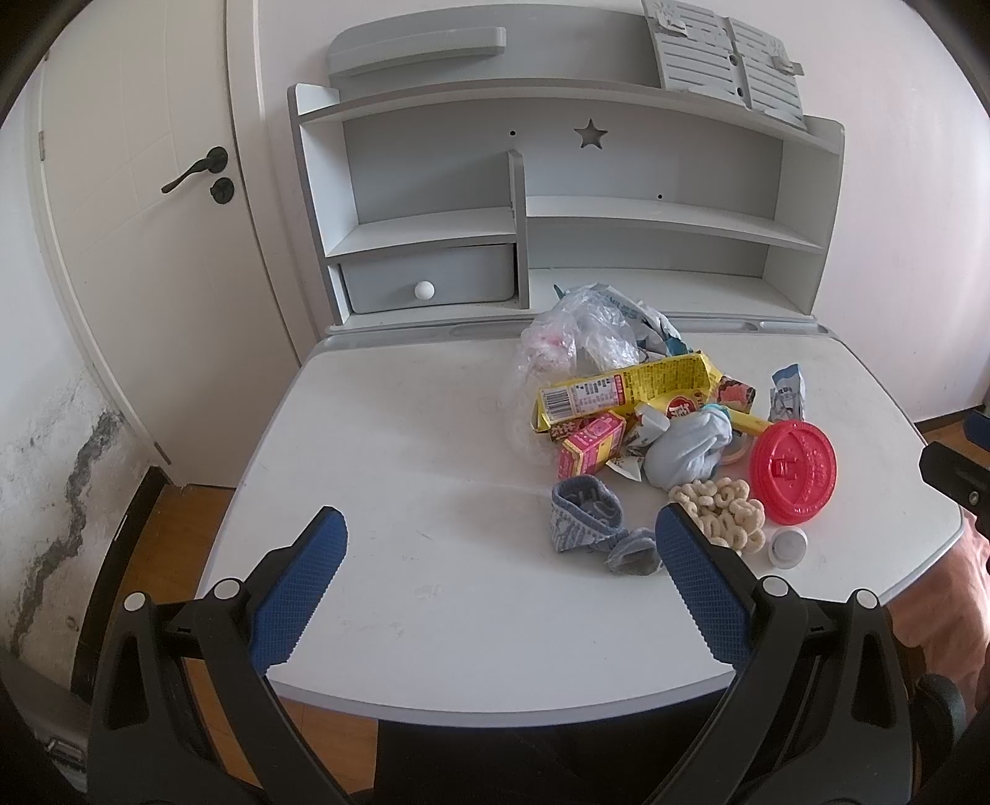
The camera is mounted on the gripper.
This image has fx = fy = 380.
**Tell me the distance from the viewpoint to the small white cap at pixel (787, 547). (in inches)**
Looks like 7.4 inches.

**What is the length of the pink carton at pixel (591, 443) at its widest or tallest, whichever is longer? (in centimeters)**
Roughly 6.1 centimeters at its longest.

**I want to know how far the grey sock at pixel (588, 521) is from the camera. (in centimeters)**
21.6 centimeters, roughly.

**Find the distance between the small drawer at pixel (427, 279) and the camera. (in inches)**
The depth is 18.4 inches.

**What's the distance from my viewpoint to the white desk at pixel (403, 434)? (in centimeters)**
The white desk at pixel (403, 434) sits about 32.3 centimeters away.

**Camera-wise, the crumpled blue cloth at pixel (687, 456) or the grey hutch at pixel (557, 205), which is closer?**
That's the crumpled blue cloth.

